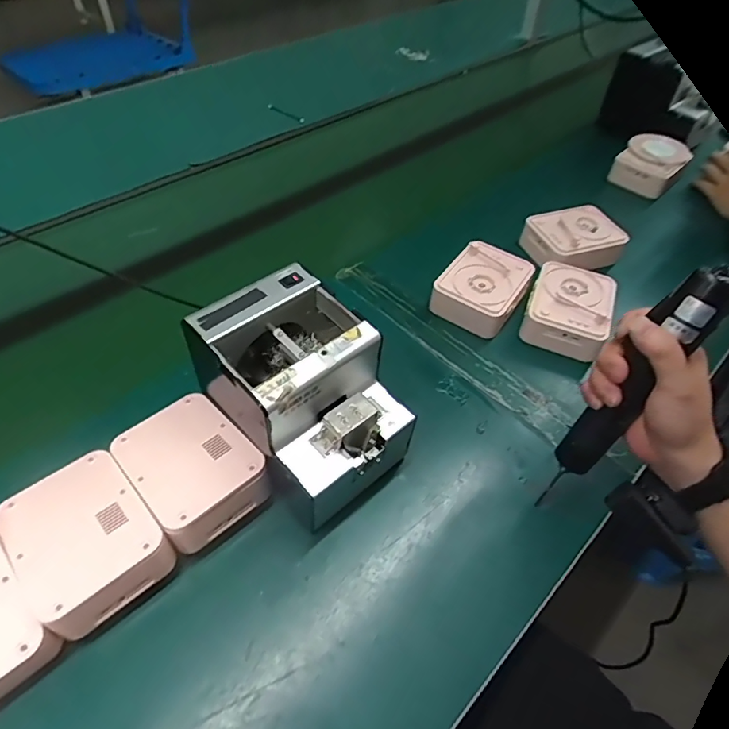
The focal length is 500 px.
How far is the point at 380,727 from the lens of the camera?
38.1 centimetres

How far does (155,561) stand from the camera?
0.405 metres

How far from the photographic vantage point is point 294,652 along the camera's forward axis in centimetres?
40.6

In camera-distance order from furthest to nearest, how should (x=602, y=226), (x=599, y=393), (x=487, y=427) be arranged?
1. (x=602, y=226)
2. (x=487, y=427)
3. (x=599, y=393)

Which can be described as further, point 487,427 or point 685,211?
point 685,211

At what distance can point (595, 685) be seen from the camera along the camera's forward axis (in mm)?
478

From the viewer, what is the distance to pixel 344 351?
16.44 inches

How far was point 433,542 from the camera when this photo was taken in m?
0.472

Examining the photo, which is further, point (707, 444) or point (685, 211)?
point (685, 211)

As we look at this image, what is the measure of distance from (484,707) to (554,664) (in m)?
0.086

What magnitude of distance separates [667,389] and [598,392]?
0.052 metres

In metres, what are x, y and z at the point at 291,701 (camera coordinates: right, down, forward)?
(-0.057, 0.260, 0.385)

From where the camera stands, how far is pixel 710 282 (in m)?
0.358

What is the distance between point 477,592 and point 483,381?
0.237 meters

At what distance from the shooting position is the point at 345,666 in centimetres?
40.1

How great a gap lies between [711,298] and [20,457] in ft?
2.843

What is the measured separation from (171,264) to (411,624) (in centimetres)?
109.1

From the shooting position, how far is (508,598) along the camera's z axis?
1.465 ft

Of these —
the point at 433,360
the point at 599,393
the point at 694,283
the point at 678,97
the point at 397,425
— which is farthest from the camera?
the point at 678,97

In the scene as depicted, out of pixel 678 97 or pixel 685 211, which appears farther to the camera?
pixel 678 97

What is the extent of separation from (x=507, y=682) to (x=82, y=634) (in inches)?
14.50

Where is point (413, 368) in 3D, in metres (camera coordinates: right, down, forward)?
(0.059, 0.004, 0.599)

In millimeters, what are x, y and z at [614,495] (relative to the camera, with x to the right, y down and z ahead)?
(207, 109, 414)
